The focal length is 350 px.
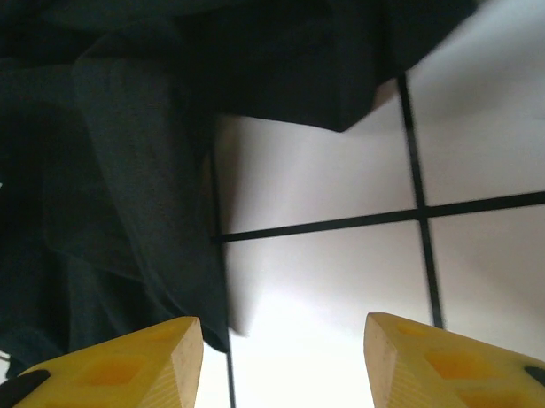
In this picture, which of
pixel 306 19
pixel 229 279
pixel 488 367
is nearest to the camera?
pixel 488 367

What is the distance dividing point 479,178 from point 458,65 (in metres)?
0.04

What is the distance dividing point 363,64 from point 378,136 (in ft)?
0.09

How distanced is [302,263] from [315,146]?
0.161 ft

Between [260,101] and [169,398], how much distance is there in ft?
0.41

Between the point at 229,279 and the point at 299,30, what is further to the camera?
the point at 229,279

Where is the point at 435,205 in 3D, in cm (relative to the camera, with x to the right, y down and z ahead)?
(5.4, 0.1, 11.6)

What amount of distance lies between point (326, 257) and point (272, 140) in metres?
0.06

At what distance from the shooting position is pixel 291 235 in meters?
0.15

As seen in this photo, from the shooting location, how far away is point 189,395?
0.270 ft

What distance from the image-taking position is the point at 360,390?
13.0cm

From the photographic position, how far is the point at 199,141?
180 mm

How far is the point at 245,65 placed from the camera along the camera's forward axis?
16.5 cm

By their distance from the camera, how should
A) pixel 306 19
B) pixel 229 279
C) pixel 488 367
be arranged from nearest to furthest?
1. pixel 488 367
2. pixel 306 19
3. pixel 229 279

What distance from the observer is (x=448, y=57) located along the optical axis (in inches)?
4.50

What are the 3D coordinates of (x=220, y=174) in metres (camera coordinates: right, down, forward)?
(-0.027, -0.015, 0.179)

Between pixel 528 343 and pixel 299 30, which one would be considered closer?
pixel 528 343

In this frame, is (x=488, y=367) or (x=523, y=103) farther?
(x=523, y=103)

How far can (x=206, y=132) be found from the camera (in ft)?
0.59

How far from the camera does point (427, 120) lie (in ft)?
0.39

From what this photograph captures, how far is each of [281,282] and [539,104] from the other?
111 mm

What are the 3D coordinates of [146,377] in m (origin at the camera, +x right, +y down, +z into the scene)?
(-0.022, 0.031, 0.061)

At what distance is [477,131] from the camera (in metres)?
0.11
